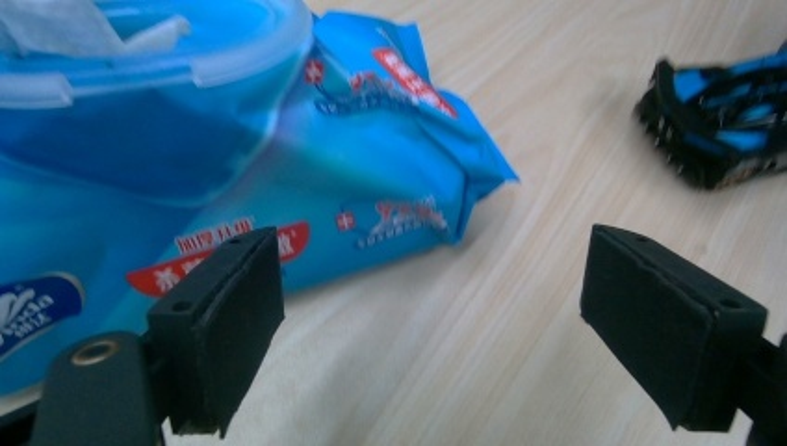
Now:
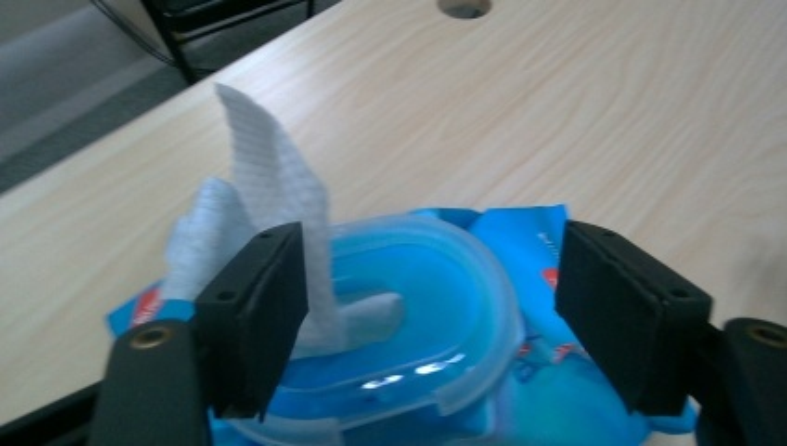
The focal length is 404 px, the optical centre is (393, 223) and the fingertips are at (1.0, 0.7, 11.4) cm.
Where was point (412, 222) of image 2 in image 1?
out of view
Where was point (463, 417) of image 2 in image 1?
[235, 114]
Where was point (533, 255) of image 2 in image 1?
[367, 41]
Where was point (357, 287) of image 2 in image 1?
[144, 21]
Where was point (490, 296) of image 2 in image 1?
[283, 16]
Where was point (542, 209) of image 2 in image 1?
[395, 27]
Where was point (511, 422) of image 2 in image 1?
[298, 135]
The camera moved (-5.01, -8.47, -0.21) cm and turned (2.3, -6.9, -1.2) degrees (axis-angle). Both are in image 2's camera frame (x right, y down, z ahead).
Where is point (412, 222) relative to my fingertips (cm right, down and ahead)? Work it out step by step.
In image 1: out of view, so can't triangulate
Estimated depth ≈ 15.4 cm
Right of the camera = (x - centre x) * depth / focal length = (412 - 393) * 15.4 / 404 = 0.7 cm
Down from the camera = (y - centre y) * depth / focal length = (222 - 223) * 15.4 / 404 = 0.0 cm
Offset = (right, down, depth) - fingertips = (0.7, 0.0, 15.4) - (1.0, 0.7, 11.4) = (-0.3, -0.7, 4.0) cm
Between the fingers? no
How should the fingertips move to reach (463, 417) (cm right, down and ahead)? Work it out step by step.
In image 1: (235, 114)
Lens distortion: small
Corrected for the turn = (235, 114) rotated by (-2.3, 6.9, 1.2) degrees = (292, 132)
Shift in y = 132 - 417 = -285 px
Pixels from centre = 132 - 223 = -91 px
Depth = (focal length * move down - pixels from centre * move ahead) / shift = (404 * (-8.47) - (-91) * (-0.21)) / (-285) = (-3421.88 - 19.11) / (-285) = -3440.99 / (-285) = 12.1 cm
Right of the camera = (x - centre x) * depth / focal length = (463 - 393) * 12.1 / 404 = 2.1 cm
Down from the camera = (y - centre y) * depth / focal length = (417 - 223) * 12.1 / 404 = 5.8 cm
Offset = (right, down, depth) - fingertips = (2.1, 5.8, 12.1) - (1.0, 0.7, 11.4) = (1.1, 5.1, 0.7) cm
Between the fingers? no
